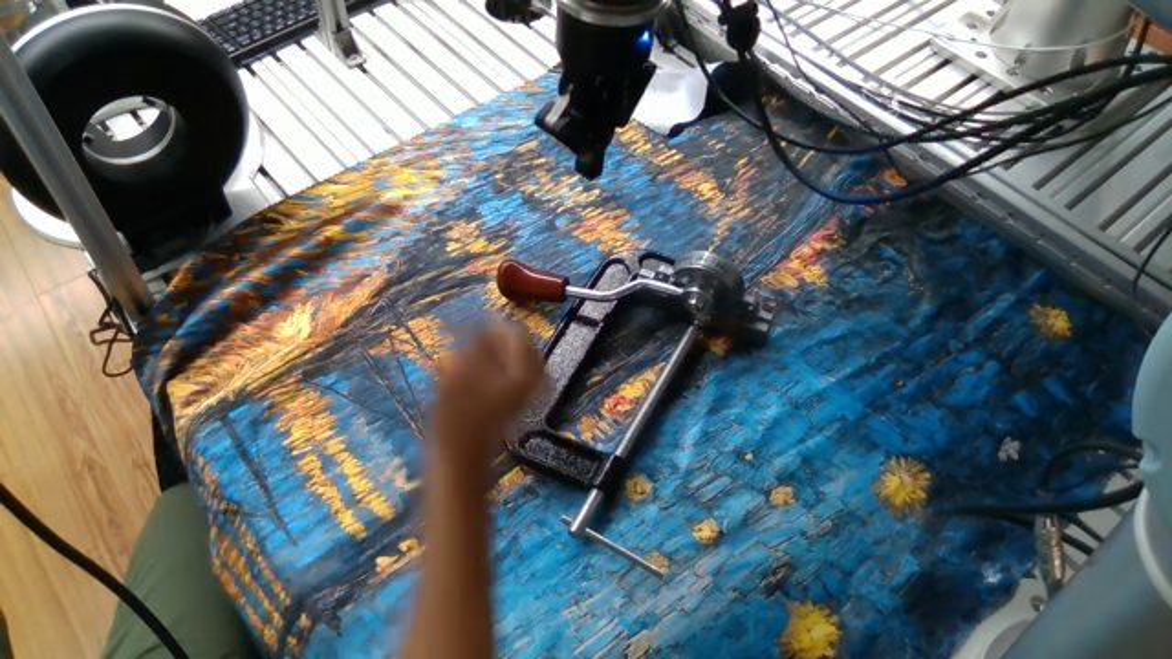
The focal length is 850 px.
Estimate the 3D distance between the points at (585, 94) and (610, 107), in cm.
5.4
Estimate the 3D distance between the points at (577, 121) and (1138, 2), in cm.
41.4
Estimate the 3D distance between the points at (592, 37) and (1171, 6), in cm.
36.4
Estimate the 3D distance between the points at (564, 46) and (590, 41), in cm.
2.6
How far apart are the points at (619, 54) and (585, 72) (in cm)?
3.3
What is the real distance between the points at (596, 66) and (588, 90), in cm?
3.1
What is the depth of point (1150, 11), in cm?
36.7
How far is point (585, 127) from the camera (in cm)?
69.8
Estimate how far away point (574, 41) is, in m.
0.63
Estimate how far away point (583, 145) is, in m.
0.71
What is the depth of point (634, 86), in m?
0.72
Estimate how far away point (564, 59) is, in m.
0.64
